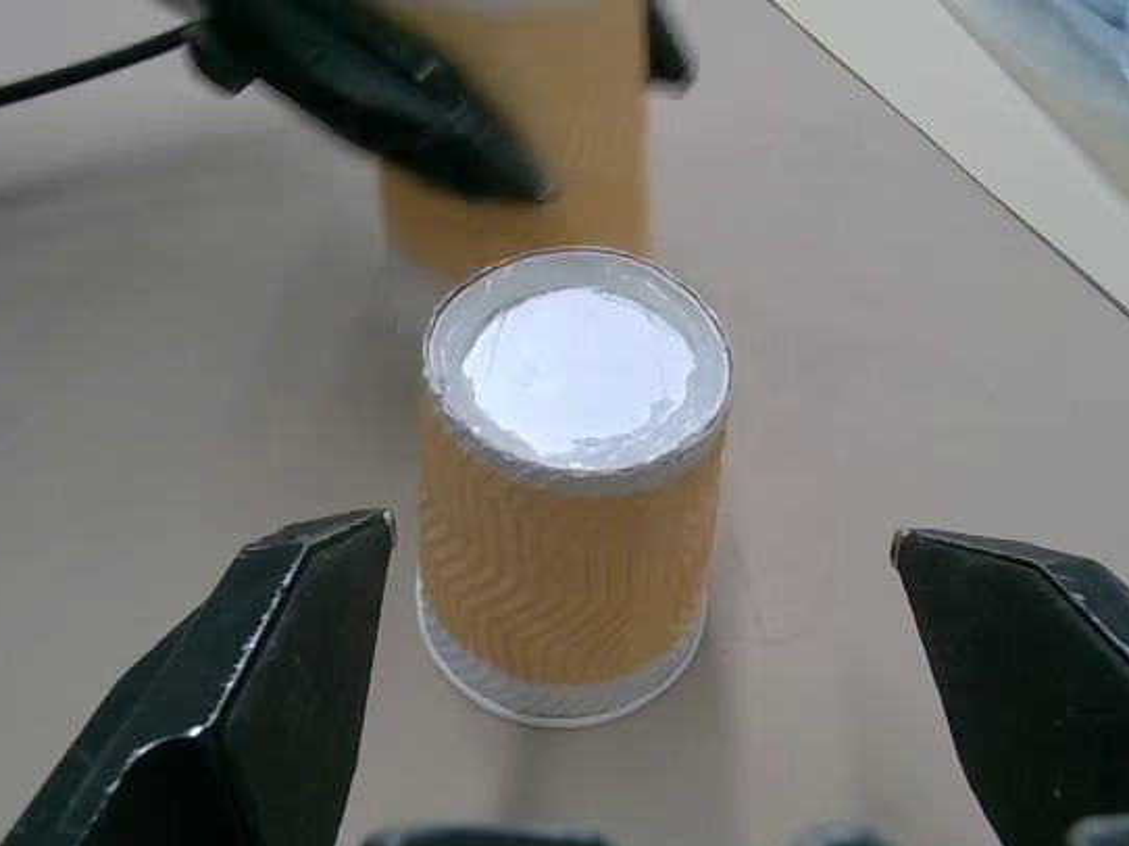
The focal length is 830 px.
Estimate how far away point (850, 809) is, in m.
0.18
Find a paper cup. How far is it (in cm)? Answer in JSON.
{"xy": [573, 365], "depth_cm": 14.5}
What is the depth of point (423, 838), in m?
0.05
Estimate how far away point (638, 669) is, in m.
0.18
